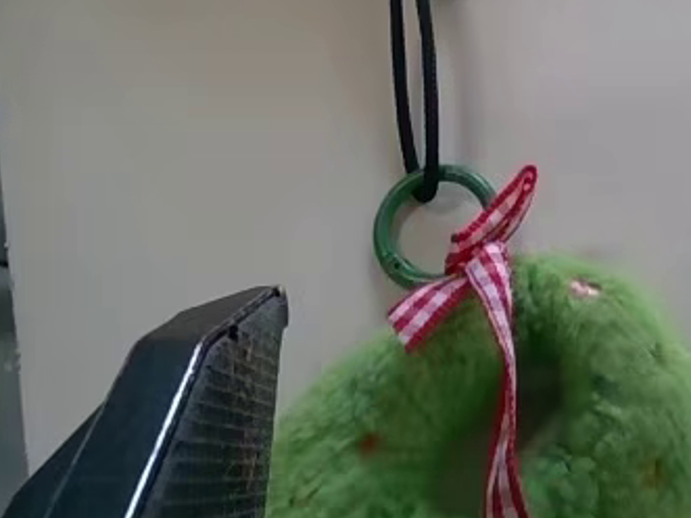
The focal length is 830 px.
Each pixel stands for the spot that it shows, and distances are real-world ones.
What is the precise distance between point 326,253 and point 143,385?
8.0 cm

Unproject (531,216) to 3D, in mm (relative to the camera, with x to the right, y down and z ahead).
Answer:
(33, -8, 144)

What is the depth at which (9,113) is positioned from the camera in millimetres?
186

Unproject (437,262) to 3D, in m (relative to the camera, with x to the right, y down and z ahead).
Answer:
(0.016, 0.001, 0.146)

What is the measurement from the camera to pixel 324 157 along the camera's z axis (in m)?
0.160

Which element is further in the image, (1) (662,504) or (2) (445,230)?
(2) (445,230)

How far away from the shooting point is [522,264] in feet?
0.425

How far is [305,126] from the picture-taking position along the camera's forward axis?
6.46 inches

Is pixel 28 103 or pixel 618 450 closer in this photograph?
pixel 618 450

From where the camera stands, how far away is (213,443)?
0.252ft

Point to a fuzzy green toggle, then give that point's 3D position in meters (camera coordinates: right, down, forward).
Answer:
(497, 473), at (0.021, 0.029, 0.111)

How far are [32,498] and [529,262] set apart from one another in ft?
0.278

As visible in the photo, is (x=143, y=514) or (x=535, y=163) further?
(x=535, y=163)

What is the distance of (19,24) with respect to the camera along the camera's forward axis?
196mm

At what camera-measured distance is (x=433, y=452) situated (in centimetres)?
12.6

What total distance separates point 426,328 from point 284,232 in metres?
0.043

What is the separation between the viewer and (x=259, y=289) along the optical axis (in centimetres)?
10.9

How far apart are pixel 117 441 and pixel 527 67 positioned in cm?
11.3

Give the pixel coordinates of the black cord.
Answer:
[416,46]
